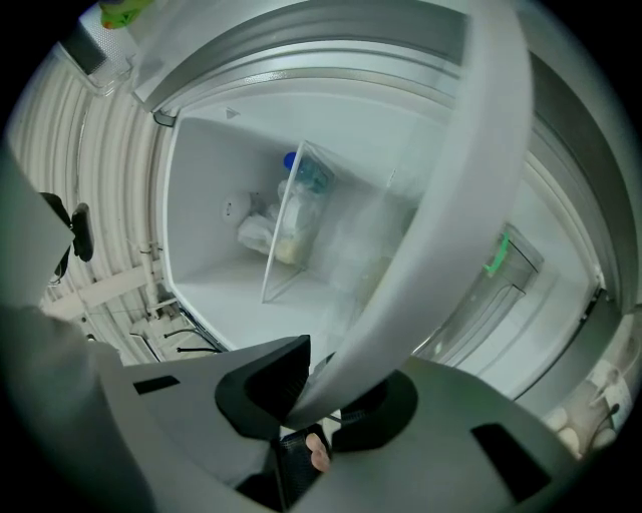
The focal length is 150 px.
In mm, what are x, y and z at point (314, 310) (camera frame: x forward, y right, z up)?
(452, -15, -163)

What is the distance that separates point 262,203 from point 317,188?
0.702 ft

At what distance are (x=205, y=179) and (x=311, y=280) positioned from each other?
1.577 feet

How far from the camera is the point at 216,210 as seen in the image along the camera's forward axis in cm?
36.4

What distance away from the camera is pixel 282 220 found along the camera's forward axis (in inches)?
12.68

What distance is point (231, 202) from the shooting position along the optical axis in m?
0.392

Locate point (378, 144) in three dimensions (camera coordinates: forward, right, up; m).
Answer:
(0.175, 0.083, 0.158)

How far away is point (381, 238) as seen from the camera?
1.660ft

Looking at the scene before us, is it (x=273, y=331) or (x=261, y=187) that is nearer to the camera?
(x=273, y=331)

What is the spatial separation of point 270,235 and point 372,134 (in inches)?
15.04

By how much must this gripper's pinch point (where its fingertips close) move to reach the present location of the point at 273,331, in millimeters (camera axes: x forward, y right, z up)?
(229, -104, -125)

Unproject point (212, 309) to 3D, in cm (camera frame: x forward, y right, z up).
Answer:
(31.8, -26.5, -12.8)

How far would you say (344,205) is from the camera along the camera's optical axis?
52.3 cm

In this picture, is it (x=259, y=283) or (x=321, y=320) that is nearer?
(x=321, y=320)

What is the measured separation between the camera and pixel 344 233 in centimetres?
55.0

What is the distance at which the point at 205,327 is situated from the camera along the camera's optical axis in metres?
0.291

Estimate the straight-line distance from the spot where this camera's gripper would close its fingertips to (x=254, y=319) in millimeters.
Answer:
301

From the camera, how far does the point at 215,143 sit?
0.264 metres

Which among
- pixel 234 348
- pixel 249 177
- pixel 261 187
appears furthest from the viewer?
pixel 261 187

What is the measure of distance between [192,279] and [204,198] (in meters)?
0.233

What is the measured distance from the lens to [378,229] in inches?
19.76

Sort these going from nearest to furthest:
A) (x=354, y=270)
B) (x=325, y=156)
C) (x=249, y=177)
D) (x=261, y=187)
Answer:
(x=325, y=156) < (x=249, y=177) < (x=261, y=187) < (x=354, y=270)

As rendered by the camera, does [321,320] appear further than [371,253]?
No

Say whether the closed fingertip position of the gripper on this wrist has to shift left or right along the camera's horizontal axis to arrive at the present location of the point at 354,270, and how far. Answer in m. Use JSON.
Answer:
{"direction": "right", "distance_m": 0.142}

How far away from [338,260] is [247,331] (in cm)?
39.8

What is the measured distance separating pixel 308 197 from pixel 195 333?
851mm

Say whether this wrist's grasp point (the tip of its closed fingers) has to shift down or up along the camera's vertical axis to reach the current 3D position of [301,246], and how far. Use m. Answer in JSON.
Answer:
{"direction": "up", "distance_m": 0.088}
